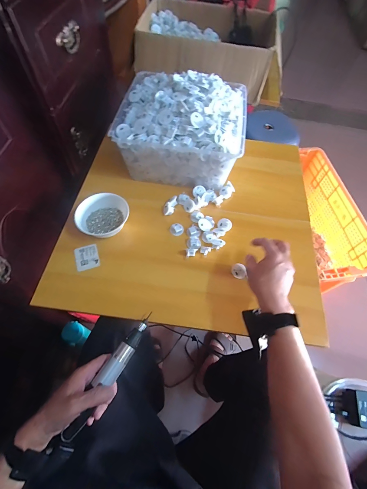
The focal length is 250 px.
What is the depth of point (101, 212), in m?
0.550
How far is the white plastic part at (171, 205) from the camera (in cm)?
63.0
